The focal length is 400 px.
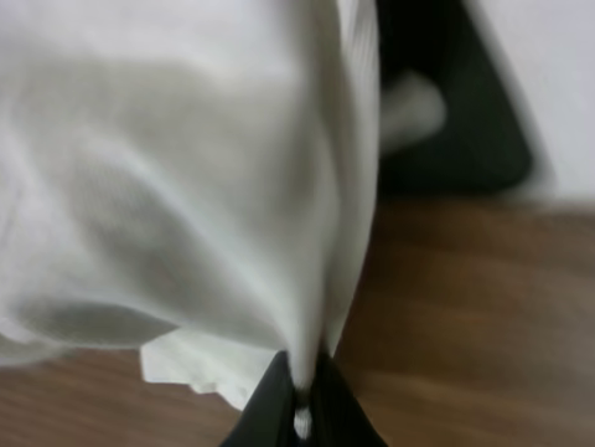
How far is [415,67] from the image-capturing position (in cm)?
11.4

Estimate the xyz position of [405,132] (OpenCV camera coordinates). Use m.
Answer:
(0.033, -0.027, 0.119)

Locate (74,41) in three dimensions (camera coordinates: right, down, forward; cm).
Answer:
(-8.0, -6.6, 14.6)

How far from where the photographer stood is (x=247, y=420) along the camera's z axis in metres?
0.062

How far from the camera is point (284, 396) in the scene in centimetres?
7.0

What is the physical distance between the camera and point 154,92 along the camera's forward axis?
143 mm

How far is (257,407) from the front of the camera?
2.58 inches

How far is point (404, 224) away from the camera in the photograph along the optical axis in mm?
122

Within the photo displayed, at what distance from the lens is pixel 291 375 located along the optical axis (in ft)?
0.259

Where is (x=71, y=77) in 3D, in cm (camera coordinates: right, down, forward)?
(-8.4, -5.4, 15.1)

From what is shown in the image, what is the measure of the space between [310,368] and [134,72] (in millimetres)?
119

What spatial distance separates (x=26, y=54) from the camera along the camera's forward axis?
0.153m

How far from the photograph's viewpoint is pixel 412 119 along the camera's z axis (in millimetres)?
118

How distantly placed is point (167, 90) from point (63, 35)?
1.78 inches
